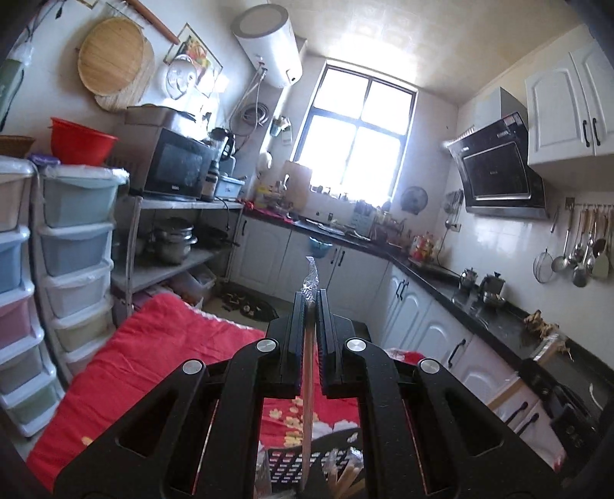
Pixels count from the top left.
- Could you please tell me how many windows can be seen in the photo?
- One window
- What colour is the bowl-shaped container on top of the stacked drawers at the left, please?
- Red
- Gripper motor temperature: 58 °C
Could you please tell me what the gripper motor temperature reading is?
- The gripper motor temperature reading is 58 °C.
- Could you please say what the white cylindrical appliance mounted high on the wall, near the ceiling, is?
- It is a water heater.
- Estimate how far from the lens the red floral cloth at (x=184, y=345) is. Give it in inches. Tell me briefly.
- That's 16.1 inches.
